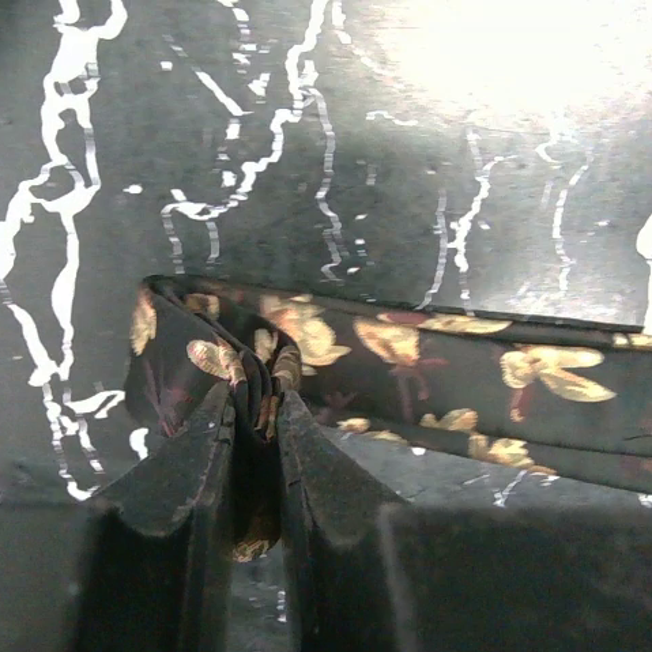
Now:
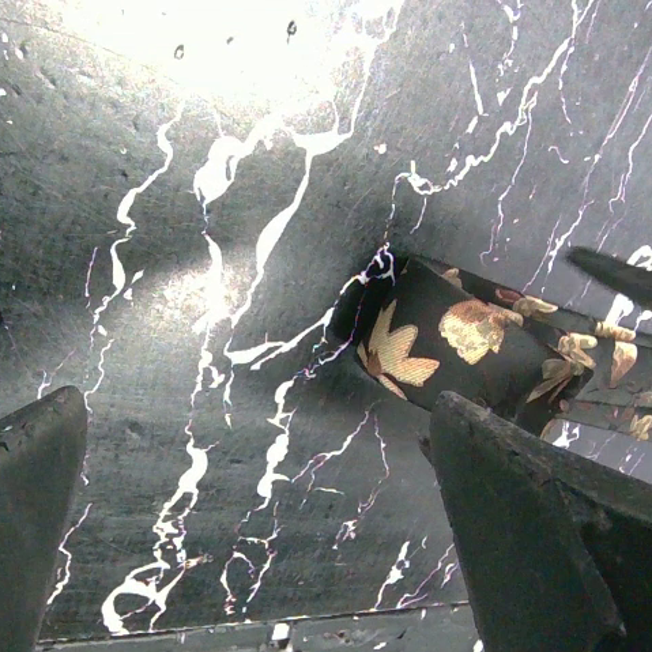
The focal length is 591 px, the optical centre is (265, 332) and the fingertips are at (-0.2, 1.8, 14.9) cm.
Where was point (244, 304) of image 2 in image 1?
[66, 358]
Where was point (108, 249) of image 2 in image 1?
out of view
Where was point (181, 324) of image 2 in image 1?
[22, 380]
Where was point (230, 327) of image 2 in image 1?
[62, 380]
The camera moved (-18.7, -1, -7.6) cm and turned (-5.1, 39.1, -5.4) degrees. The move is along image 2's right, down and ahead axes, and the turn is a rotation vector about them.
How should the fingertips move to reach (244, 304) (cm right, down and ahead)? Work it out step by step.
In image 1: (66, 358)
Lens distortion: small
Corrected for the turn = (66, 358) rotated by (5.1, -39.1, 5.4) degrees = (-671, 239)
Parallax in x = -671 - 244 = -915 px
Pixels from centre = -671 - 265 = -936 px
Depth = (focal length * move right - pixels from centre * move ahead) / parallax = (591 * (-18.7) - (-936) * (-7.6)) / (-915) = (-11051.7 - 7113.6) / (-915) = -18165.3 / (-915) = 19.9 cm
Right of the camera = (x - centre x) * depth / focal length = (244 - 265) * 19.9 / 591 = -0.7 cm
Down from the camera = (y - centre y) * depth / focal length = (304 - 332) * 19.9 / 591 = -0.9 cm
Offset = (right, down, depth) - fingertips = (-0.7, -0.9, 19.9) - (-0.2, 1.8, 14.9) = (-0.5, -2.7, 5.0) cm
Between the fingers? no
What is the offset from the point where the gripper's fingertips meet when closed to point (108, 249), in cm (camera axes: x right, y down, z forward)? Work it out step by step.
In image 1: out of view, so can't triangulate
Depth by eye ≈ 17.2 cm
Right of the camera = (x - centre x) * depth / focal length = (108 - 265) * 17.2 / 591 = -4.6 cm
Down from the camera = (y - centre y) * depth / focal length = (249 - 332) * 17.2 / 591 = -2.4 cm
Offset = (right, down, depth) - fingertips = (-4.6, -2.4, 17.2) - (-0.2, 1.8, 14.9) = (-4.4, -4.2, 2.3) cm
Between the fingers? no
